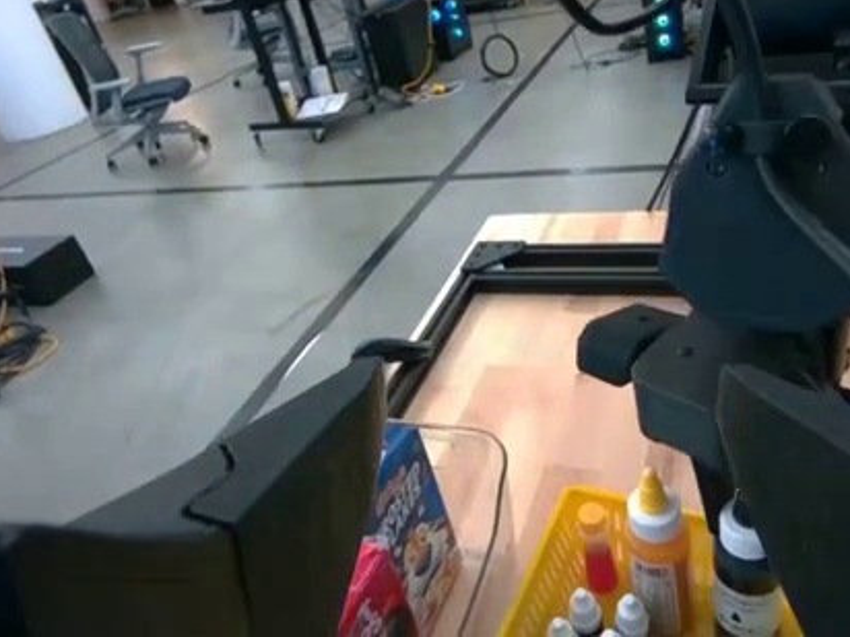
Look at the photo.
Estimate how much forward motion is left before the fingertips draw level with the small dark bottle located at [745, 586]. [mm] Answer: 158 mm
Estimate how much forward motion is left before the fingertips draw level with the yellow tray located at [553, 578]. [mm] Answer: 204 mm
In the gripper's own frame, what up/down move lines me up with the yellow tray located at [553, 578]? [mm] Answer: down by 242 mm
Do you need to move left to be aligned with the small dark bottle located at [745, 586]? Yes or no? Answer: no
